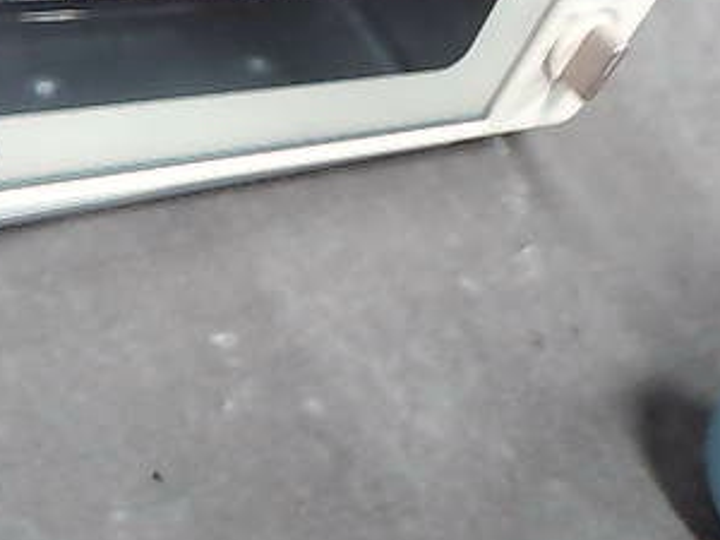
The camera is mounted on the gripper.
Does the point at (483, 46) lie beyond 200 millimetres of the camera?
Yes
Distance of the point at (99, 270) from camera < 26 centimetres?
No
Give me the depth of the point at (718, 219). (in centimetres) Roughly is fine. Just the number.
60
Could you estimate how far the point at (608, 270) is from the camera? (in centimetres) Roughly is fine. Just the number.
54
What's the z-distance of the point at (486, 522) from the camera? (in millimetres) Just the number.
413
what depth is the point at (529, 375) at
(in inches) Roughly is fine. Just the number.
19
